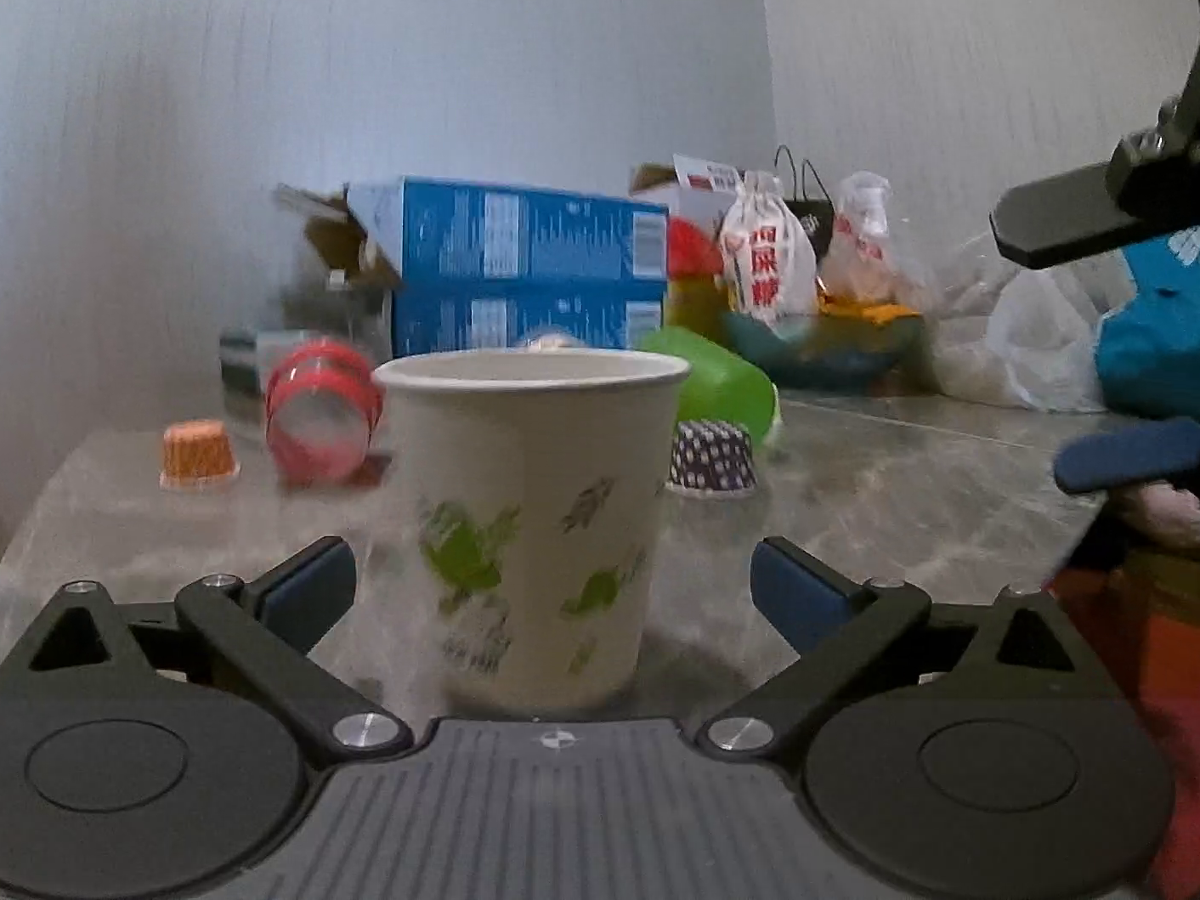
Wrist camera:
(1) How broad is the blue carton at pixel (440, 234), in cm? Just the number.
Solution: 9.6
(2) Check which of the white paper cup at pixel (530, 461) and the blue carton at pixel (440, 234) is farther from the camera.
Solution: blue carton
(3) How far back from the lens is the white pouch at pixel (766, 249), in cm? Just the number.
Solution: 64.3
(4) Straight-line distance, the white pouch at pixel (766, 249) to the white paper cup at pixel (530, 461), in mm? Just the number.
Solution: 602
